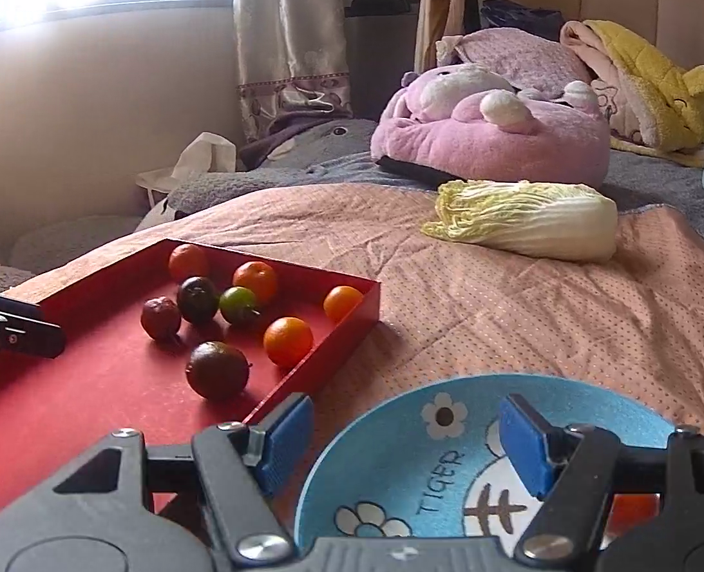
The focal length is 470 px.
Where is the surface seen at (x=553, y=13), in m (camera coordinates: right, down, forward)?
(0.686, -0.974, 1.401)

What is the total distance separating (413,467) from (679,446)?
18.4 cm

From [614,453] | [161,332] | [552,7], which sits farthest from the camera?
[552,7]

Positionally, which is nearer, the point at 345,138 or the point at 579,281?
the point at 579,281

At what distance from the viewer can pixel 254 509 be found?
67 mm

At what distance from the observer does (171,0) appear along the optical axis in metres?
1.303

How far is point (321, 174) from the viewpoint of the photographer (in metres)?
0.836

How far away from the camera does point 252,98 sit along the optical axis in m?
1.614

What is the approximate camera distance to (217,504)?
0.068 metres

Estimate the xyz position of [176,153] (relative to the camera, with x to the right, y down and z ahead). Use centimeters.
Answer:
(-59.4, -43.7, 149.7)

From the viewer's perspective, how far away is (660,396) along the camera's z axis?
0.247 metres

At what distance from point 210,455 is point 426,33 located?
1516mm

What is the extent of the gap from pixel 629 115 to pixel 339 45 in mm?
983

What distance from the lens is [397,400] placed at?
257 mm

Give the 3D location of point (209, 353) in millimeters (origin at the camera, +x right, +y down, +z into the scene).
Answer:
(-87, 40, 281)

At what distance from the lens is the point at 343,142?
1387mm

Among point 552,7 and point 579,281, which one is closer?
point 579,281

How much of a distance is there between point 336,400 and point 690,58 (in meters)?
1.822

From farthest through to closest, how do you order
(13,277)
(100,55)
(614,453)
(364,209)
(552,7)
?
(552,7) > (100,55) > (13,277) > (364,209) > (614,453)

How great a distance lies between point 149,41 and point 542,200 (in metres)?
1.373

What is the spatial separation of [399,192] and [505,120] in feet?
0.565

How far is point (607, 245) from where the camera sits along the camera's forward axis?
421 mm

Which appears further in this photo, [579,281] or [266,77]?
[266,77]
